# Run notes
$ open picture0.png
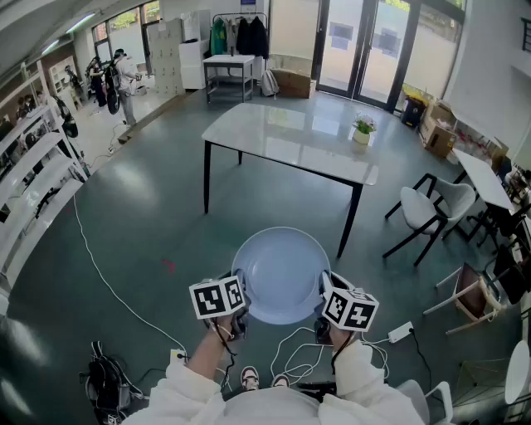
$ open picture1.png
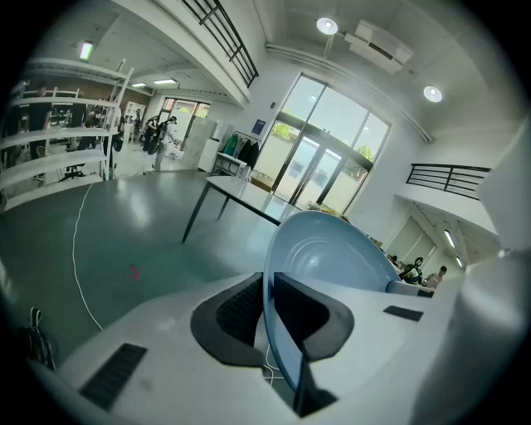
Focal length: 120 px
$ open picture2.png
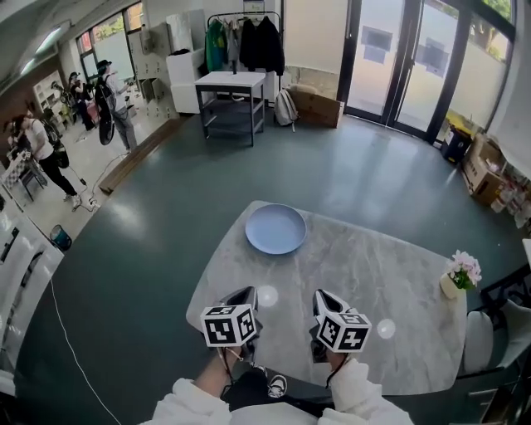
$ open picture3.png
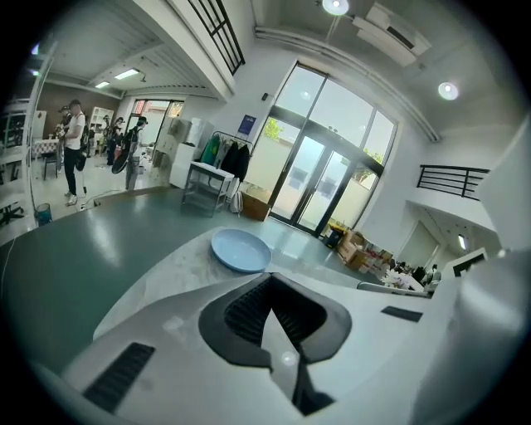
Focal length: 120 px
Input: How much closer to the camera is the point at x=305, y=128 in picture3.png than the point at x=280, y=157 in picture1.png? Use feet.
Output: 3.5 ft.
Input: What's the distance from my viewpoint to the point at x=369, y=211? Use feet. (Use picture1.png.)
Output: 10.4 ft.
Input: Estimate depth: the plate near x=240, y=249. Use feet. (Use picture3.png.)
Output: 1.6 ft.
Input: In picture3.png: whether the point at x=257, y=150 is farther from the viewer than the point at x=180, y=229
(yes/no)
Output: Yes.
